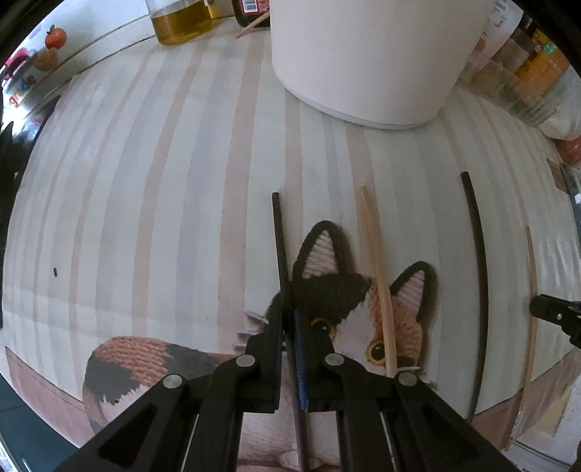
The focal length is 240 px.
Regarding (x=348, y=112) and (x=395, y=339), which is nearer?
(x=395, y=339)

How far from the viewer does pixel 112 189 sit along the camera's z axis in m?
0.147

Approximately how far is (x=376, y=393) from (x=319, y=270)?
0.081m

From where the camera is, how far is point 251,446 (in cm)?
10.4

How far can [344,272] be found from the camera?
13.3cm

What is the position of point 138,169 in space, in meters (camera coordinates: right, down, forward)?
(-0.117, -0.054, 0.150)

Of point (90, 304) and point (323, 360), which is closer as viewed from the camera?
point (323, 360)

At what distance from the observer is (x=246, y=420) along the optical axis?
10.9 centimetres

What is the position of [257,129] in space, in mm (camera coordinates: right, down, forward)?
(-23, -78, 157)

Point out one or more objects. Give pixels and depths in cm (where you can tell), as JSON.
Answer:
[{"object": "white container", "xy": [377, 56]}, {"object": "oil bottle", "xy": [177, 19]}, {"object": "cat mat", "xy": [331, 283], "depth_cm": 13.1}, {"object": "black chopstick", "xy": [280, 241], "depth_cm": 13.6}, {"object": "striped tablecloth", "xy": [168, 183], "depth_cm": 14.6}]

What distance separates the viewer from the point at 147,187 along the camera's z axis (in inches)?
5.75

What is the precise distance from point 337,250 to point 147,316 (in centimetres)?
12.7

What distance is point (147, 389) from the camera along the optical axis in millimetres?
111

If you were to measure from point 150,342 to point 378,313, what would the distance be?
0.475ft

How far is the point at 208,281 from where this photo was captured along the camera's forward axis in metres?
0.131

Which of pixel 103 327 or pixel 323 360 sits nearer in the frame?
pixel 323 360

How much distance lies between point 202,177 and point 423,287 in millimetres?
162

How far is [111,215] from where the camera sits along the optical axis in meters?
0.141
